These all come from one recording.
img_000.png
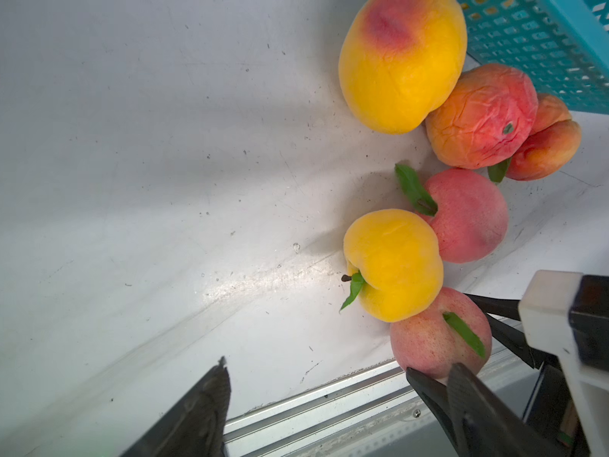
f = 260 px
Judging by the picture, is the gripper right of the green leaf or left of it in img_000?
left
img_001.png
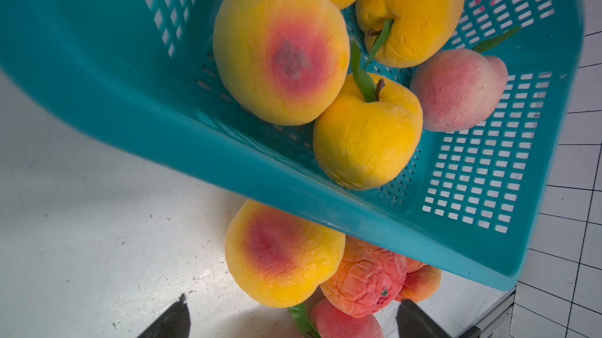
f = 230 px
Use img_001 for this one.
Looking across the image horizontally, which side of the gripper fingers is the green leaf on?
right
